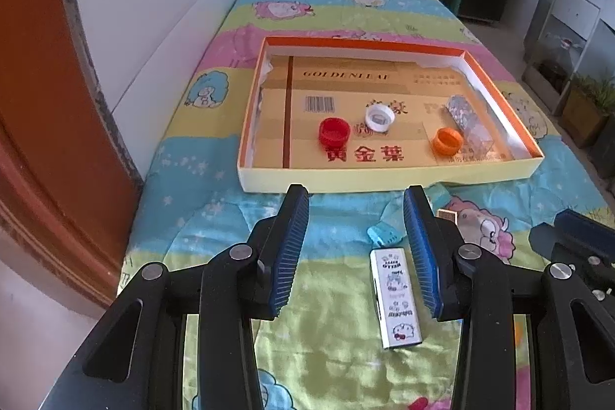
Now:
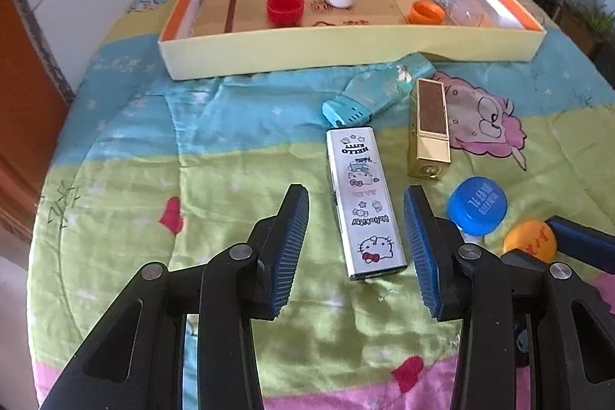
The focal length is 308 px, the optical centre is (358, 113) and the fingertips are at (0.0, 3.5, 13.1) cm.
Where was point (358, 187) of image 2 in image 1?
[393, 291]
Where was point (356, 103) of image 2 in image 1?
[392, 229]
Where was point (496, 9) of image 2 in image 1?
[505, 127]
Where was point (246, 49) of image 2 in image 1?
[309, 179]
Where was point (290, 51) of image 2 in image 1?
[342, 182]
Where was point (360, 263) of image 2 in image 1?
[392, 340]
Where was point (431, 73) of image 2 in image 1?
[448, 200]
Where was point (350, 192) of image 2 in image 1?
[387, 295]
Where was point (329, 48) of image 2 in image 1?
[371, 181]
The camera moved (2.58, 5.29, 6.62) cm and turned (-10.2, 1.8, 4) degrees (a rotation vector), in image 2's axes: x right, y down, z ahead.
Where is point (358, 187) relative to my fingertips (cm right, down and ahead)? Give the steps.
Same point in image 1: (393, 291)
Lens distortion: too large to triangulate
Estimated depth ≈ 14.3 cm
Right of the camera = (x - centre x) * depth / focal length = (358 - 358) * 14.3 / 308 = 0.0 cm
Down from the camera = (y - centre y) * depth / focal length = (187 - 113) * 14.3 / 308 = 3.4 cm
Offset = (right, down, depth) - fingertips = (0.0, 3.4, 14.3) - (0.0, 3.5, 13.1) = (0.0, -0.1, 1.2) cm
Would the fingertips close on that exact spot? maybe
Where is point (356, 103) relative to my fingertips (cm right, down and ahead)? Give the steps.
Same point in image 1: (392, 229)
Lens distortion: too large to triangulate
Estimated depth ≈ 17.8 cm
Right of the camera = (x - centre x) * depth / focal length = (356 - 358) * 17.8 / 308 = -0.1 cm
Down from the camera = (y - centre y) * depth / focal length = (103 - 113) * 17.8 / 308 = -0.6 cm
Offset = (right, down, depth) - fingertips = (-0.1, -0.6, 17.8) - (0.0, 3.5, 13.1) = (-0.1, -4.1, 4.7) cm
Would the fingertips close on that exact spot? no
